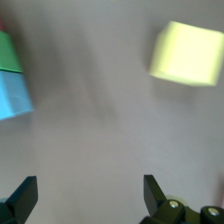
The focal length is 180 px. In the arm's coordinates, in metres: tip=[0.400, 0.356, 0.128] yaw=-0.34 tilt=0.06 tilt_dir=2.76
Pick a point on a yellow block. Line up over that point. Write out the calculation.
Yellow block: at (190, 54)
Spot straight below the gripper: (100, 140)
Offset right in the picture ≈ 0.114 m
Offset up in the picture ≈ 0.121 m
Picture right, in the arm's axes = (cos(yaw), sin(yaw)) = (cos(-0.34), sin(-0.34)) = (0.943, -0.333)
Picture up, in the arm's axes = (-sin(yaw), cos(yaw)) = (0.333, 0.943)
Move = offset right × picture right + offset up × picture up = 0.114 × (0.943, -0.333) + 0.121 × (0.333, 0.943) = (0.148, 0.076) m
New position = tip + move = (0.400, 0.356) + (0.148, 0.076) = (0.548, 0.432) m
Length of the move = √(0.148² + 0.076²) = 0.166 m
Lined up already (within 0.02 m)? 0.166 ≥ 0.02, so no
